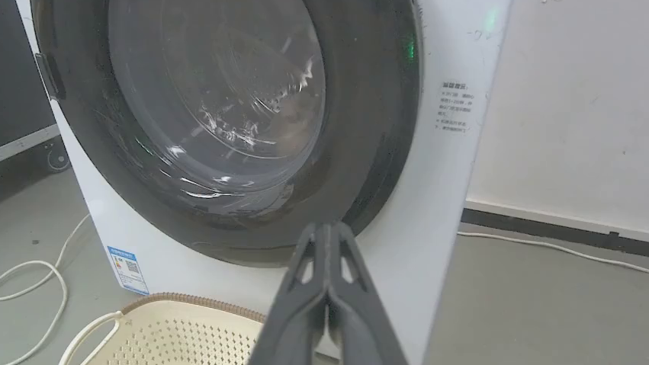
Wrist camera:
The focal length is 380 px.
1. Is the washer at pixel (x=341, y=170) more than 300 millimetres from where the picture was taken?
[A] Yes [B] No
[A] Yes
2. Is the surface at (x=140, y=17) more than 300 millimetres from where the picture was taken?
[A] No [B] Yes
[B] Yes
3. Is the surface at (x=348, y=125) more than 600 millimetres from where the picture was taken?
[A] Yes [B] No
[B] No
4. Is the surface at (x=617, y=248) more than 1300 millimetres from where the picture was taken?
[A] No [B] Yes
[A] No
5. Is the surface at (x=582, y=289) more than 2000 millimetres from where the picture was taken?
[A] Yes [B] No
[B] No
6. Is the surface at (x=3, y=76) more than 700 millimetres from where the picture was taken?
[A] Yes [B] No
[A] Yes
